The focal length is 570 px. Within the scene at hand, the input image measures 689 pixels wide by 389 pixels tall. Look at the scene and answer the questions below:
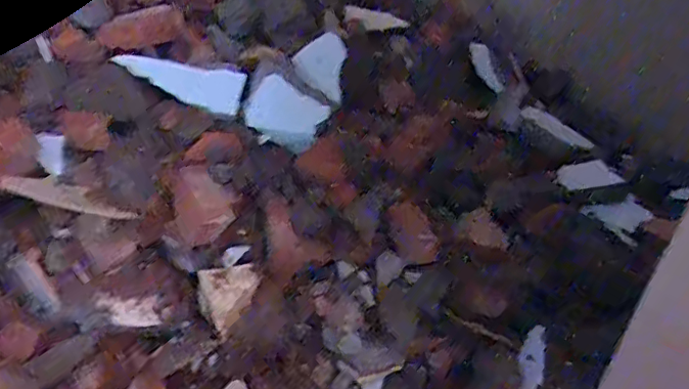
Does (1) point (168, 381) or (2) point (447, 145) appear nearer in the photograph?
(1) point (168, 381)

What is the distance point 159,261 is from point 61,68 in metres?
0.26

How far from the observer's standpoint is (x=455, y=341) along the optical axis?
0.68 meters

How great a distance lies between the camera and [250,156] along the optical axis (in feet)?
2.31

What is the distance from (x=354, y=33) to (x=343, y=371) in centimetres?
48.9

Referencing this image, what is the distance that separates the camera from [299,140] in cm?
73.0

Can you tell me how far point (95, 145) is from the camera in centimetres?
65.2

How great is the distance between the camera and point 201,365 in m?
0.68

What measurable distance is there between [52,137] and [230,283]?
0.25 metres

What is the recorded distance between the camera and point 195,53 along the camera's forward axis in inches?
29.01

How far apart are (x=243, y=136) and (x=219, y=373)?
11.36 inches

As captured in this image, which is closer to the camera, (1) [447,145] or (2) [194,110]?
(2) [194,110]

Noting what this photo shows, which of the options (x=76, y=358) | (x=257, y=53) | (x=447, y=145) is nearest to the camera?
(x=76, y=358)

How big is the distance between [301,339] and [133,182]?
0.906 ft

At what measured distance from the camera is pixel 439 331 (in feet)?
2.27

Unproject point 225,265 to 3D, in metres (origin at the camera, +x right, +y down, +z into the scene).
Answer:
(-0.140, 0.083, 0.669)

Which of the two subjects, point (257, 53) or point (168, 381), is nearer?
point (168, 381)

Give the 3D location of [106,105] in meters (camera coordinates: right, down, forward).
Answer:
(-0.279, -0.104, 0.670)

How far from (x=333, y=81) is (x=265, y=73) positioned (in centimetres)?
8.9

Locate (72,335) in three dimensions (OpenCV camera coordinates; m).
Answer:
(-0.319, 0.165, 0.667)

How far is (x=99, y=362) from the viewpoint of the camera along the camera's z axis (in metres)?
0.66

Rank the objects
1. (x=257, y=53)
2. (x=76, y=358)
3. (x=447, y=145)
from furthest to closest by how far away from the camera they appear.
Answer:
(x=447, y=145) > (x=257, y=53) > (x=76, y=358)

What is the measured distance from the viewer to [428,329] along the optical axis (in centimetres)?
69.7
